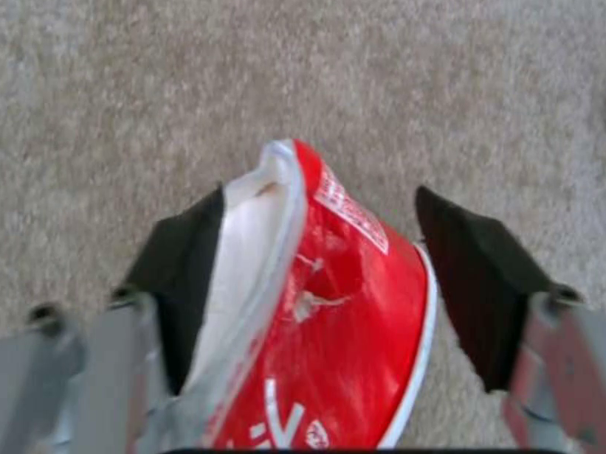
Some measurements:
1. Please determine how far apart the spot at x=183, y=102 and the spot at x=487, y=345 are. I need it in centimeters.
15.1 centimeters
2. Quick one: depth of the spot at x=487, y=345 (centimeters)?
8.8 centimeters
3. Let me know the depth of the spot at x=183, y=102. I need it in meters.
0.174 meters
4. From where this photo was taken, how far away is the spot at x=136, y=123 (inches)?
6.5 inches
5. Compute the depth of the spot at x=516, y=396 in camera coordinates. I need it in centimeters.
8.4 centimeters
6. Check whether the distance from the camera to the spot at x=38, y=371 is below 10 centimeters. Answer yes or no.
yes
